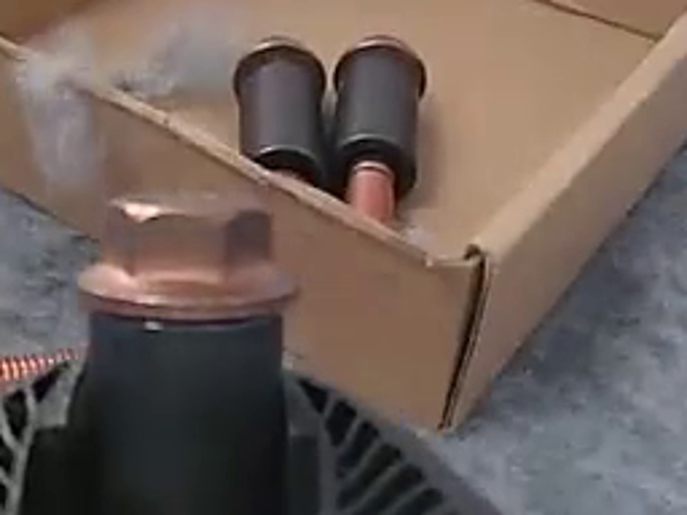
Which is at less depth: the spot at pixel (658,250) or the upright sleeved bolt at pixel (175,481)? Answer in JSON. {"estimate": "upright sleeved bolt at pixel (175,481)"}
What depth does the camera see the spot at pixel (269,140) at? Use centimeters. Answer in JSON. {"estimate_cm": 23.2}
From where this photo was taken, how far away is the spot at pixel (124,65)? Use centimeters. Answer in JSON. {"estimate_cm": 27.5}
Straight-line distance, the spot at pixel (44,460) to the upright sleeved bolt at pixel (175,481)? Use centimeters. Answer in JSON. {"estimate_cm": 1.2}
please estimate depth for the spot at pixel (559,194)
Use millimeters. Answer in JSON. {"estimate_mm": 193}
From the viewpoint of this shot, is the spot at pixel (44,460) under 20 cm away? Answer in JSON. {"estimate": true}
